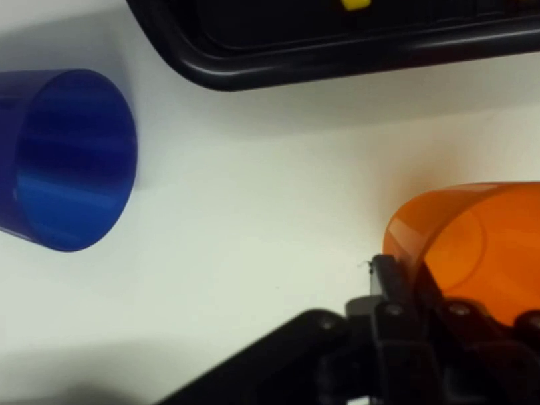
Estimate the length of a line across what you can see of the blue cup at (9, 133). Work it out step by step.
Real size ~ 6.4 cm
Edge pixels: (9, 72), (9, 233)
Size in pixels = 233 - 72 = 161 px
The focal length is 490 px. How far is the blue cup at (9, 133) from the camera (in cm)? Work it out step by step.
Distance = focal length * real size / size in pixels = 490 * 6.4 / 161 = 19.5 cm
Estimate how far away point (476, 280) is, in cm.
22.5
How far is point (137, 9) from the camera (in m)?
0.20
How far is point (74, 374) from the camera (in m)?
0.30
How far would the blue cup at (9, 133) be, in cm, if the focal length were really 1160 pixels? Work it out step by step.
Distance = focal length * real size / size in pixels = 1160 * 6.4 / 161 = 46.1 cm
